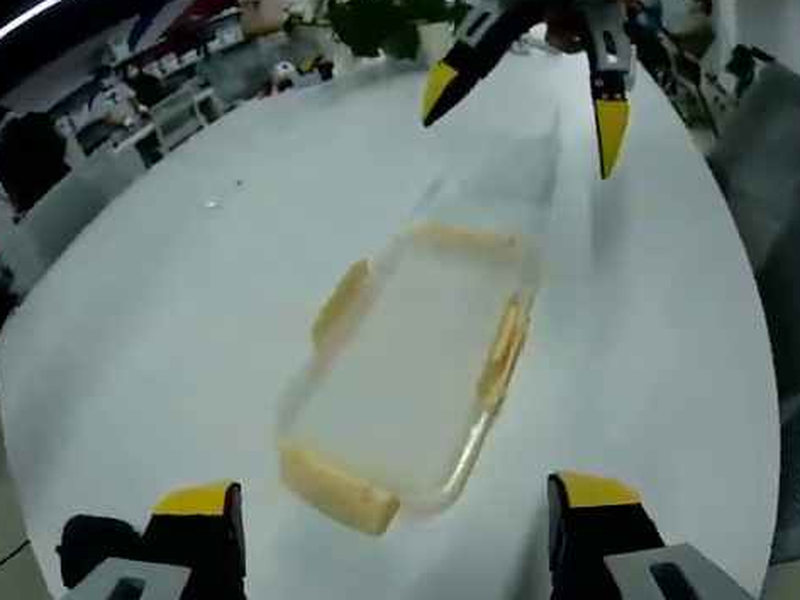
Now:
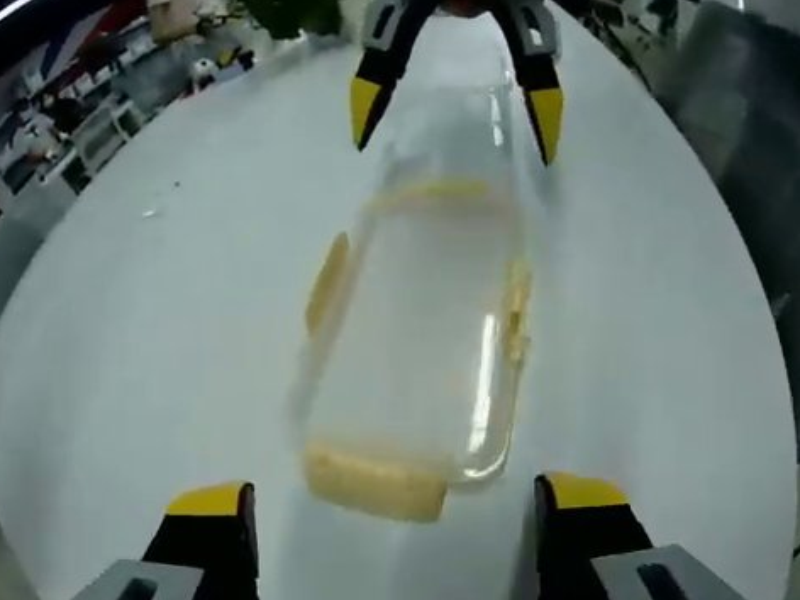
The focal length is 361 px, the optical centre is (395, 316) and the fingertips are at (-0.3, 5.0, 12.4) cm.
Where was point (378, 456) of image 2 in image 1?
[348, 465]
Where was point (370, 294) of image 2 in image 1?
[379, 319]
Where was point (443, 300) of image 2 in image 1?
[441, 337]
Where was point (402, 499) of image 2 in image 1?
[358, 508]
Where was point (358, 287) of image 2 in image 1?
[370, 311]
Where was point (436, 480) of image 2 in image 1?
[390, 495]
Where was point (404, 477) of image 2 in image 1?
[363, 487]
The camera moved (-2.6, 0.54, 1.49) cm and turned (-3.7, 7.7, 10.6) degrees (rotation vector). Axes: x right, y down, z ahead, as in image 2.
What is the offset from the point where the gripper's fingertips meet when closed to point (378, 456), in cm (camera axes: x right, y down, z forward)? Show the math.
In image 1: (348, 465)
Lens distortion: small
Without the rotation = (348, 465) rotated by (3.7, -7.7, -10.6) degrees = (326, 452)
Shift in x = 326 - 378 = -52 px
Pixels from centre = 326 - 395 = -69 px
Depth = (focal length * move right - pixels from centre * move ahead) / shift = (361 * (-2.6) - (-69) * 1.49) / (-52) = (-938.6 - (-102.81)) / (-52) = -835.79 / (-52) = 16.1 cm
Right of the camera ≈ -0.8 cm
Down from the camera ≈ 6.6 cm
From the fingertips = (right, down, depth) - fingertips = (-0.8, 6.6, 16.1) - (-0.3, 5.0, 12.4) = (-0.5, 1.6, 3.7) cm
Between the fingers? no
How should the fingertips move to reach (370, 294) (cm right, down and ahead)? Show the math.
In image 1: (379, 319)
Lens distortion: small
Without the rotation = (379, 319) rotated by (3.7, -7.7, -10.6) degrees = (329, 303)
Shift in x = 329 - 370 = -41 px
Pixels from centre = 329 - 395 = -66 px
Depth = (focal length * move right - pixels from centre * move ahead) / shift = (361 * (-2.6) - (-66) * 1.49) / (-41) = (-938.6 - (-98.34)) / (-41) = -840.26 / (-41) = 20.5 cm
Right of the camera = (x - centre x) * depth / focal length = (370 - 395) * 20.5 / 361 = -1.4 cm
Down from the camera = (y - centre y) * depth / focal length = (294 - 316) * 20.5 / 361 = -1.2 cm
From the fingertips = (right, down, depth) - fingertips = (-1.4, -1.2, 20.5) - (-0.3, 5.0, 12.4) = (-1.1, -6.2, 8.1) cm
Between the fingers? no
